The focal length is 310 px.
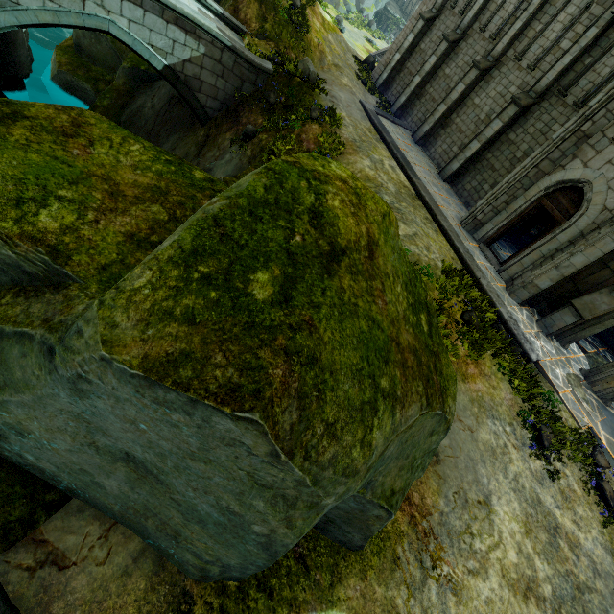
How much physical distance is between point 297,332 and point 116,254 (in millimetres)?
2338

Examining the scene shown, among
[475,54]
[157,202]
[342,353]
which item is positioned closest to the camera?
[342,353]

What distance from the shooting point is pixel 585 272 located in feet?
36.9

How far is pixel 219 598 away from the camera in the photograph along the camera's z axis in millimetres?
3607

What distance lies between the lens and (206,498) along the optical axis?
2762 mm

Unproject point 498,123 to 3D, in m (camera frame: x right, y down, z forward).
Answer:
(9.10, -8.74, 14.60)

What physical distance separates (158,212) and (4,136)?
1.75 metres

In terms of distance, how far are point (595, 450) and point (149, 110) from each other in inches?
913

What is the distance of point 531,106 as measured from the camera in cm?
1395

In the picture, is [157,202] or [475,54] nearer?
[157,202]

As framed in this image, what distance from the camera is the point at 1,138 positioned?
3.43 meters

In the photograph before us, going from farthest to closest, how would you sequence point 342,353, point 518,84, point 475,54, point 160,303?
point 475,54 > point 518,84 > point 342,353 > point 160,303

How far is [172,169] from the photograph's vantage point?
4395 millimetres

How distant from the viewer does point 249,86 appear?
541 inches

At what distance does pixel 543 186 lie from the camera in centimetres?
1166

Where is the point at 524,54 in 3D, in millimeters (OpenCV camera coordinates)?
(10302, -11985, 14555)

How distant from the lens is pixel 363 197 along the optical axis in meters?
3.58

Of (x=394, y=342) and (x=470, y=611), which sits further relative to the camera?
(x=470, y=611)

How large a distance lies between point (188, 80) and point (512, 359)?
16236 mm

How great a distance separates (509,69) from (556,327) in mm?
12789

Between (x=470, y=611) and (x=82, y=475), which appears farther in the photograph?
(x=470, y=611)

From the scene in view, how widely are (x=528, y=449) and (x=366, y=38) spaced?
46.3 m

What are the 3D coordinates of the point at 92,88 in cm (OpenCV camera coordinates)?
(-1207, -1229, 1728)
